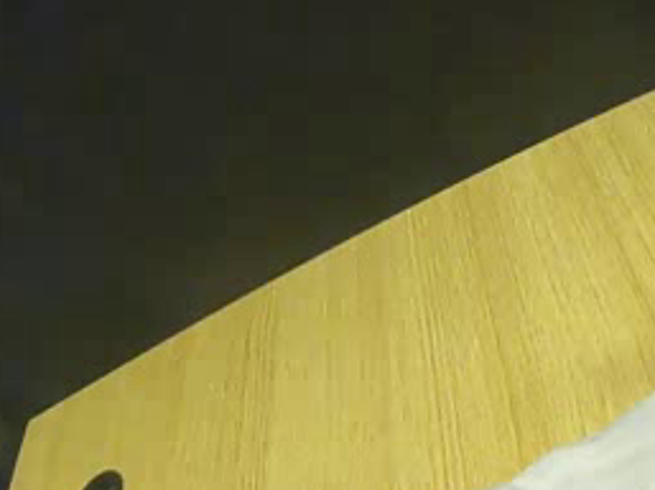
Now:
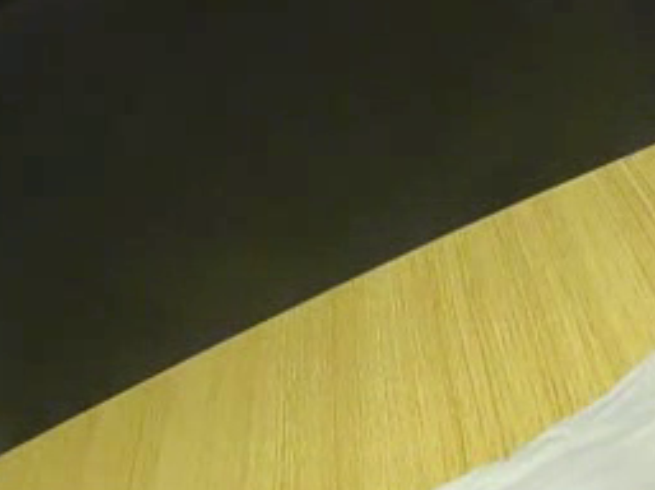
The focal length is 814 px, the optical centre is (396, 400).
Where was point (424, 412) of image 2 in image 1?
[609, 306]
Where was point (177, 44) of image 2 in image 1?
out of view
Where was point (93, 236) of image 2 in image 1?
[198, 124]
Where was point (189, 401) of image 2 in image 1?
[307, 316]
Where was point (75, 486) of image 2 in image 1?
[174, 416]
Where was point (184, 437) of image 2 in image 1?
[307, 355]
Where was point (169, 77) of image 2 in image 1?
out of view
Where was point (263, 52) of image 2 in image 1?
out of view
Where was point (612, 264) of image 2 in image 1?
out of view
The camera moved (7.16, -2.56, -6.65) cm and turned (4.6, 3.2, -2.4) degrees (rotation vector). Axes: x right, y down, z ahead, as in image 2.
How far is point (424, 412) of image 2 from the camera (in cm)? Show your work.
Match in image 1: (609, 306)
Lens distortion: too large to triangulate
Estimated depth ≈ 48.2 cm
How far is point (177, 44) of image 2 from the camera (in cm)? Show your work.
Match in image 1: out of view, so can't triangulate
Estimated depth ≈ 40.0 cm
